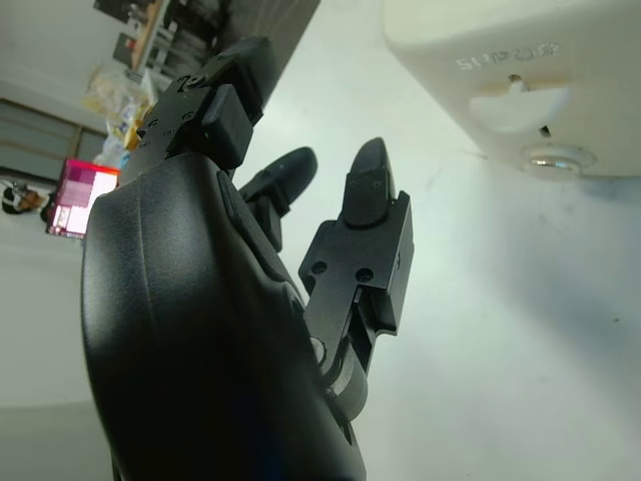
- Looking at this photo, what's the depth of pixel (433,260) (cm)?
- ~25.2 cm
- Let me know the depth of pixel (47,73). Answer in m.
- ~2.499 m
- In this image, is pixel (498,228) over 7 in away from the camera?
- Yes
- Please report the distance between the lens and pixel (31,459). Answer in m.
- ~1.383 m
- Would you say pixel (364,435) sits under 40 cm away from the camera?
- Yes
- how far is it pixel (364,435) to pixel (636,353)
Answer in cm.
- ~20.6 cm
